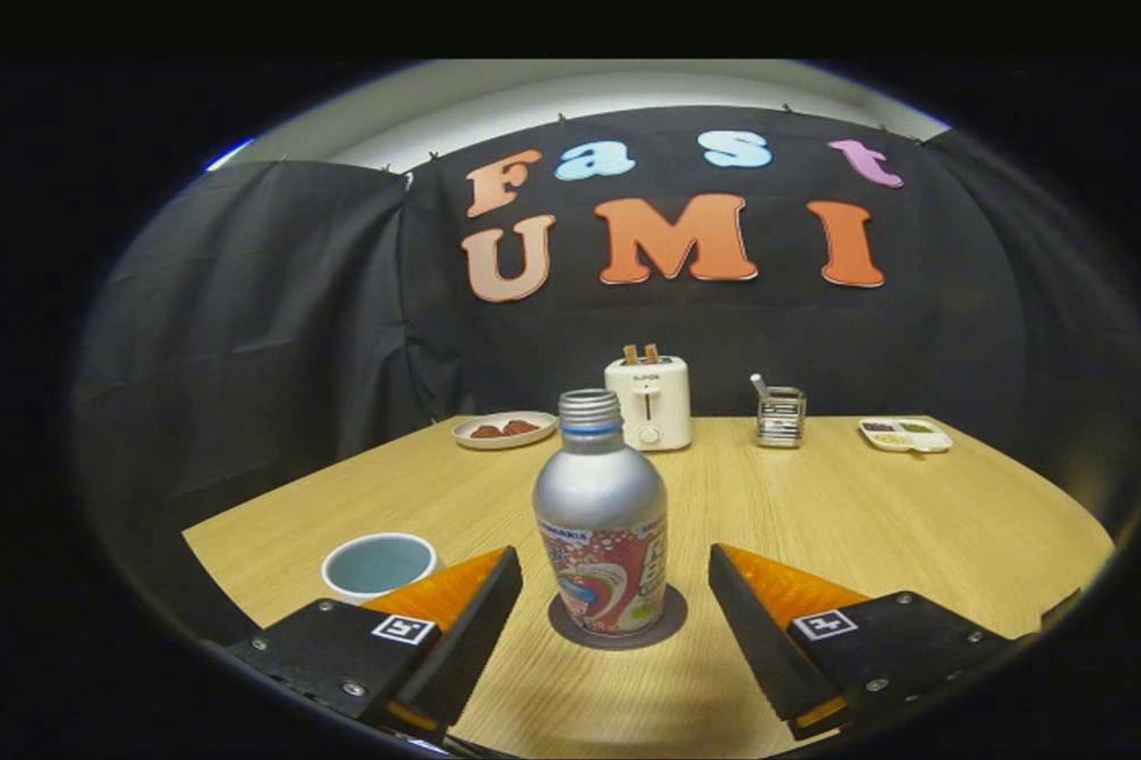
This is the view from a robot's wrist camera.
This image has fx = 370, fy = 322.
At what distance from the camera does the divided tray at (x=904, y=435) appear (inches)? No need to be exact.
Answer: Around 20 inches.
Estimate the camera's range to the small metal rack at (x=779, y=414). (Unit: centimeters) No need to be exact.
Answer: It's 58 centimeters away.
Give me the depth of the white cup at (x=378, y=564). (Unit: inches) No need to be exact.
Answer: About 7 inches.
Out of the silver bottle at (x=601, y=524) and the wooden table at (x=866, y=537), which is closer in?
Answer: It's the silver bottle.
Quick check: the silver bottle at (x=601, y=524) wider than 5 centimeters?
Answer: Yes
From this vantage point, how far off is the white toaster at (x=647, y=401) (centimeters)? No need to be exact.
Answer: About 62 centimeters from the camera.
